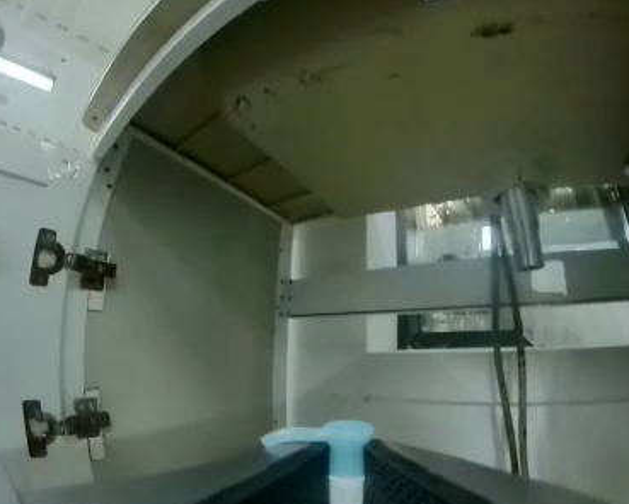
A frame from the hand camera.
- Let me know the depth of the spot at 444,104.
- 20.2 cm
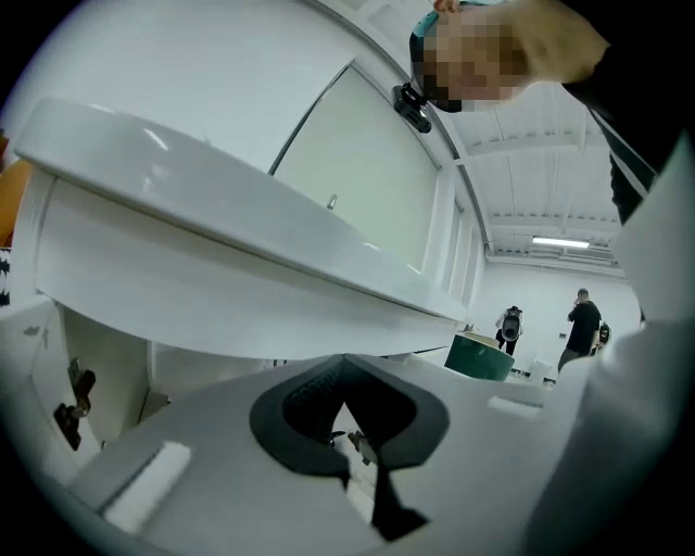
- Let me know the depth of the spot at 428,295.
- 24.8 cm
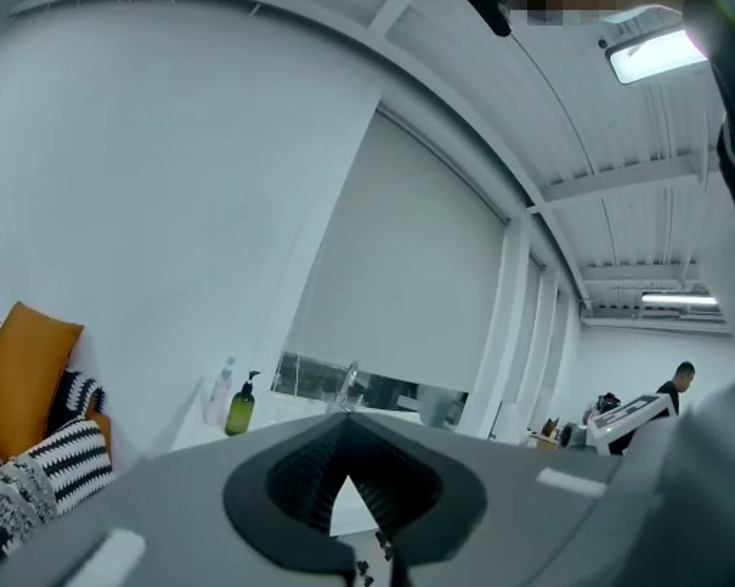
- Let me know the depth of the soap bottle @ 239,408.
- 44.2 cm
